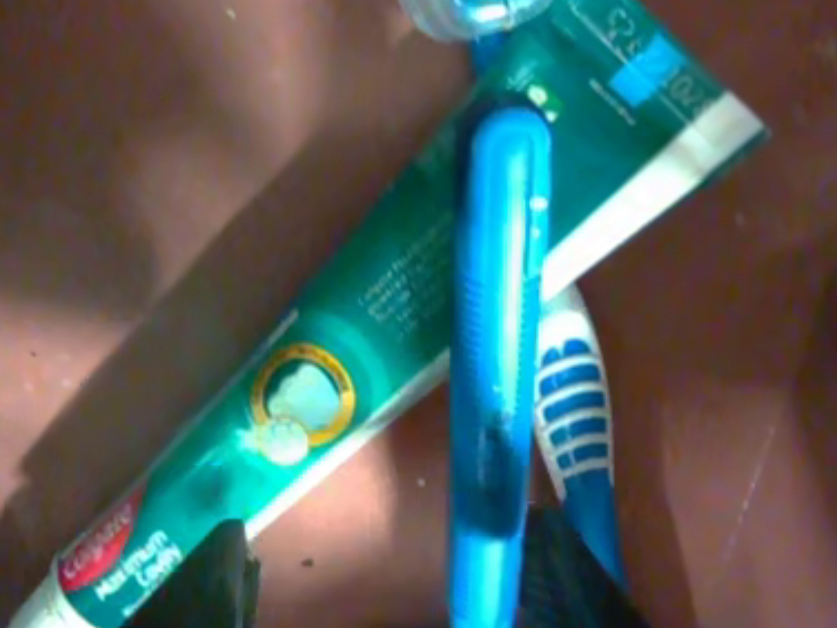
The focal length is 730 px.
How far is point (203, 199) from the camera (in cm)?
11.9
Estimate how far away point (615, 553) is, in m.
0.123
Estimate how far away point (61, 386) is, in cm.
12.9
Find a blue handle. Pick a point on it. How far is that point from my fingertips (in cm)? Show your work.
Where the fingertips would meet: pixel (357, 559), depth ~ 9.5 cm
Blue handle: pixel (506, 188), depth ~ 8.8 cm
Ahead = object depth - fingertip depth = 8.8 - 9.5 = -0.7 cm
Right of the fingertips ~ 1.8 cm
Down from the fingertips ~ -4.8 cm
Distance = sqrt(ahead**2 + right**2 + down**2) = sqrt((-0.7)**2 + 1.8**2 + (-4.8)**2) = 5.2 cm
